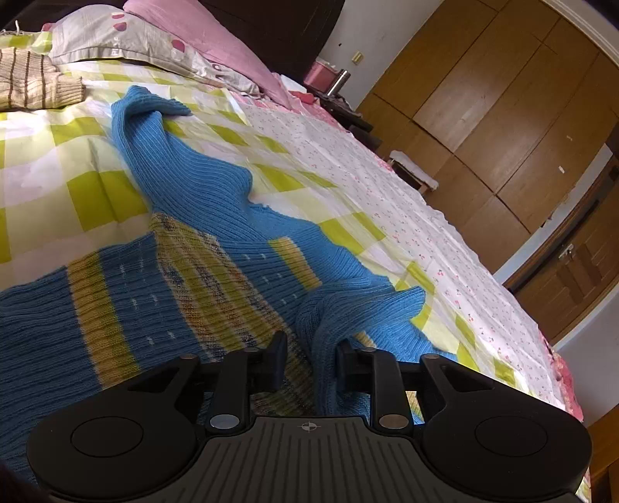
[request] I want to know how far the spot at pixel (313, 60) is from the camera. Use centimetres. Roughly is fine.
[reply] approx. 123 cm
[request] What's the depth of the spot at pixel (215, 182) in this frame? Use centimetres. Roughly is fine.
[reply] approx. 22 cm
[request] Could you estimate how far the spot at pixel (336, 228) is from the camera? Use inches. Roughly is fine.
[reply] approx. 14 in
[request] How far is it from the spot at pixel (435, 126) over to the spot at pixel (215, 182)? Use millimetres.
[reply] approx. 2158 mm
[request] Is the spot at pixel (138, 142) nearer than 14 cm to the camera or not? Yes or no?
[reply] no
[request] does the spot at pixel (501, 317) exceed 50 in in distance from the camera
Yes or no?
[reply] no
